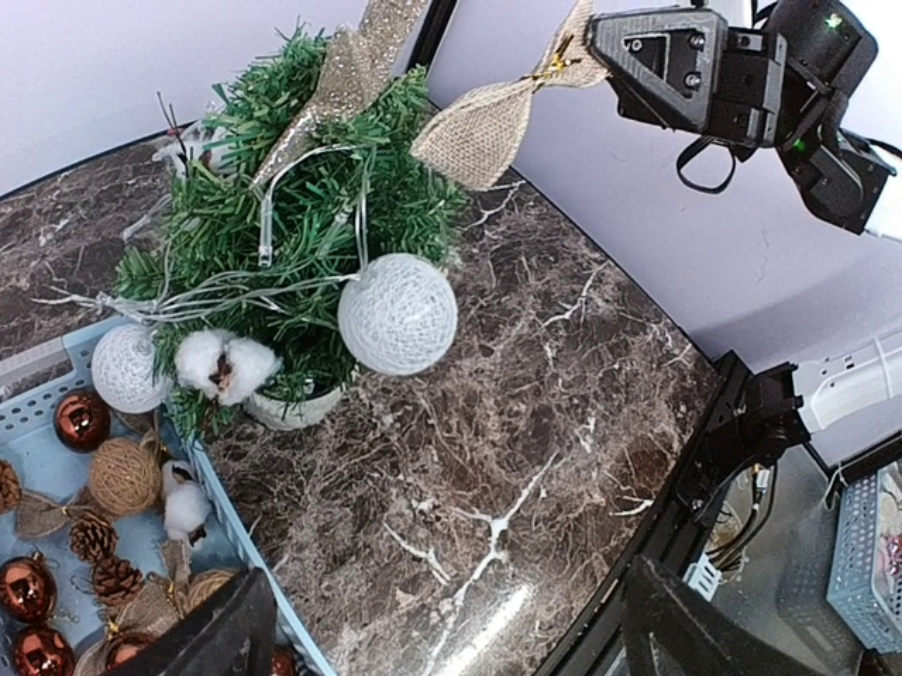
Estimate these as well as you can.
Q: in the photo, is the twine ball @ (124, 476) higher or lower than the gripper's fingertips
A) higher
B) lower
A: A
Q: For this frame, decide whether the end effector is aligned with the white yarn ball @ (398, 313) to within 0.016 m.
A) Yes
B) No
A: B
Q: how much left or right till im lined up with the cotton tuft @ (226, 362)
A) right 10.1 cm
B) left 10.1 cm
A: B
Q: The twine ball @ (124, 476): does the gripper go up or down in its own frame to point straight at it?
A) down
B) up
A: A
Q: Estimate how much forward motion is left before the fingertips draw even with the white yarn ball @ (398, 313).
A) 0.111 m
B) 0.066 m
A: A
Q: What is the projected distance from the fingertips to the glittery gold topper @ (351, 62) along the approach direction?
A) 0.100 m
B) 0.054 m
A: A
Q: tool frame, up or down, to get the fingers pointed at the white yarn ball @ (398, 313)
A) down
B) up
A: B
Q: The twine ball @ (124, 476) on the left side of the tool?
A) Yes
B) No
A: A
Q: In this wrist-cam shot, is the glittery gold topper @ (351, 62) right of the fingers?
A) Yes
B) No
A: B
